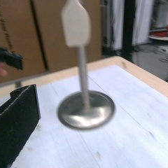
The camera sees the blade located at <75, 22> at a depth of 28 cm.
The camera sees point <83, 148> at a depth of 30 cm.
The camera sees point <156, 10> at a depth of 268 cm.
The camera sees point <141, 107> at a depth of 38 cm.
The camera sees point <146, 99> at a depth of 40 cm.
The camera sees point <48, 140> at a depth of 32 cm.
